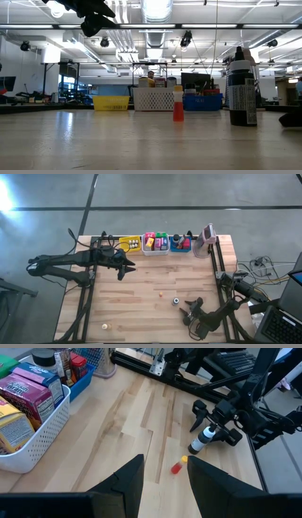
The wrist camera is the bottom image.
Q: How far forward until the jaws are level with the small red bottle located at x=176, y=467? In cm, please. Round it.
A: The small red bottle located at x=176, y=467 is 23 centimetres ahead.
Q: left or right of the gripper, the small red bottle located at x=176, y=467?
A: It's right for the small red bottle located at x=176, y=467.
